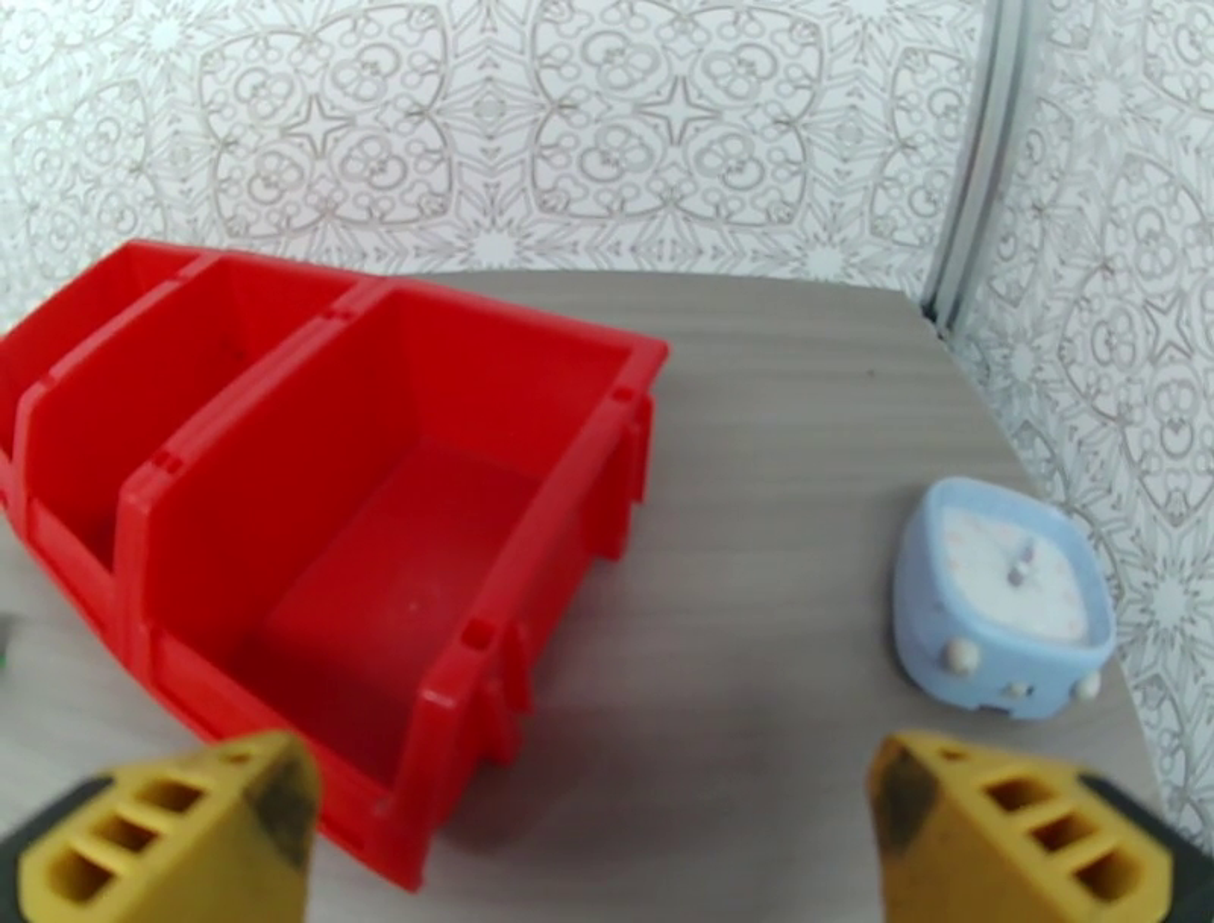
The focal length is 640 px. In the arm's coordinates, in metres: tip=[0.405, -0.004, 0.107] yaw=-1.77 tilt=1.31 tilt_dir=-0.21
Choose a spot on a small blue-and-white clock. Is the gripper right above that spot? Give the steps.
Small blue-and-white clock: pixel (1006, 600)
Spot straight below the gripper: (607, 880)
Offset right in the image ≈ 0.139 m
Offset up in the image ≈ 0.069 m
Image right, in the arm's axes = (cos(yaw), sin(yaw)) = (cos(-1.77), sin(-1.77)) = (-0.198, -0.980)
Image up, in the arm's axes = (-sin(yaw), cos(yaw)) = (0.980, -0.198)
Move = offset right × image right + offset up × image up = 0.139 × (-0.198, -0.980) + 0.069 × (0.980, -0.198) = (0.040, -0.150) m
Target = tip + move = (0.405, -0.004) + (0.040, -0.150) = (0.445, -0.154) m
Length of the move = √(0.040² + (-0.150)²) = 0.155 m
Lined up (within 0.02 m)? 0.155 ≥ 0.02, so no
